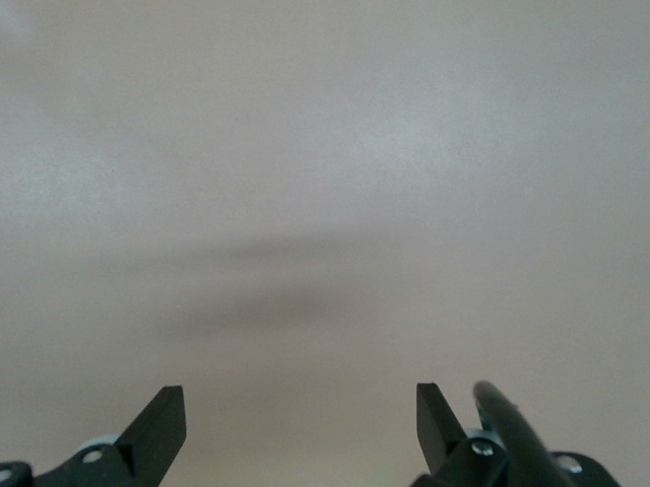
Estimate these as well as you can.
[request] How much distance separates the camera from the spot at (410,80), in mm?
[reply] Roughly 553 millimetres from the viewpoint.
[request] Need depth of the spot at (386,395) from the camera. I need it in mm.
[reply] Depth: 613 millimetres.
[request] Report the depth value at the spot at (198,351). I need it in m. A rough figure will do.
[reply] Looks like 0.62 metres.
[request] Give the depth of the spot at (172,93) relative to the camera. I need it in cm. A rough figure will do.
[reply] Roughly 57 centimetres from the viewpoint.
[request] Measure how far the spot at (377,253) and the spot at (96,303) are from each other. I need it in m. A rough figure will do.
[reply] The distance is about 0.45 metres.
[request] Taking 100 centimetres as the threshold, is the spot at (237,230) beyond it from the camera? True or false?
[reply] false
